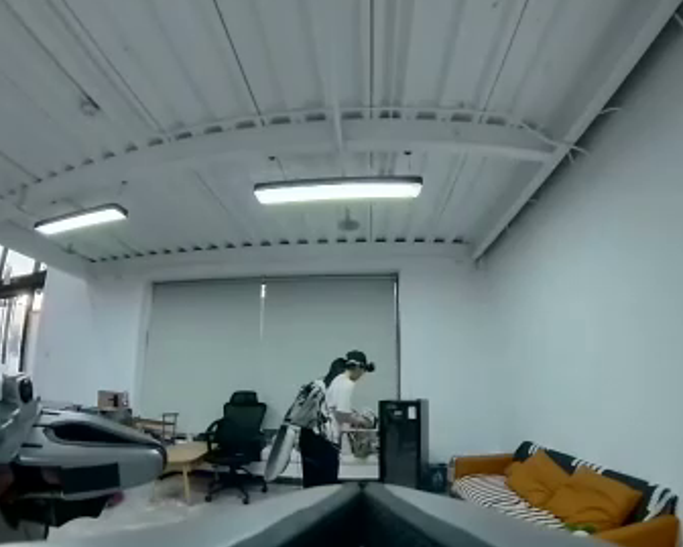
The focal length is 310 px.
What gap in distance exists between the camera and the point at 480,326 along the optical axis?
3.601m

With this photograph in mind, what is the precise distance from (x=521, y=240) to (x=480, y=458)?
2159mm

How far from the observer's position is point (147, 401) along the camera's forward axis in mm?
3803

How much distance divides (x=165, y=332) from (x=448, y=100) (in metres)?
4.442

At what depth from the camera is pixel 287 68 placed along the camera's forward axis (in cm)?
174.0

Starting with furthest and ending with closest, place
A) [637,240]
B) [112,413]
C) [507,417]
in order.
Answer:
[112,413] > [507,417] > [637,240]

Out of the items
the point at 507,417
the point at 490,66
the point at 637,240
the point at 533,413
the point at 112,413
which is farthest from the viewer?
the point at 112,413

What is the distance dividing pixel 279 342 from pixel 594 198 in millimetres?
3672

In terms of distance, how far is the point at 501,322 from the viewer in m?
3.247

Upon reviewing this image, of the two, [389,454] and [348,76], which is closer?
[348,76]

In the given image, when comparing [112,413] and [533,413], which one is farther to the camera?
[112,413]

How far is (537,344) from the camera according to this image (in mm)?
2384

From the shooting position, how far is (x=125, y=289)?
432.8 cm

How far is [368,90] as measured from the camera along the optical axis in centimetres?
188.0

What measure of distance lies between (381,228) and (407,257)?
1.978 ft

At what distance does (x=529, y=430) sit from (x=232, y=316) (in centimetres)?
385.4

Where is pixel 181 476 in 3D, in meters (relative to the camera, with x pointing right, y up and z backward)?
(-2.108, -2.492, -3.150)

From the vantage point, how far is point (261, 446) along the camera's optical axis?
10.626 ft

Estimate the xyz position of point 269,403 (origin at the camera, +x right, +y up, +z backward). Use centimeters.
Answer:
(-95.5, -164.7, -367.3)

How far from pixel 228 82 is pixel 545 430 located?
3.472 meters

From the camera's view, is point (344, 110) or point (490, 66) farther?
point (344, 110)

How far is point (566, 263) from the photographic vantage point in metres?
2.046

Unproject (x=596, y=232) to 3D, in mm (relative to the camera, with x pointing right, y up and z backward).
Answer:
(1679, 344, -1700)
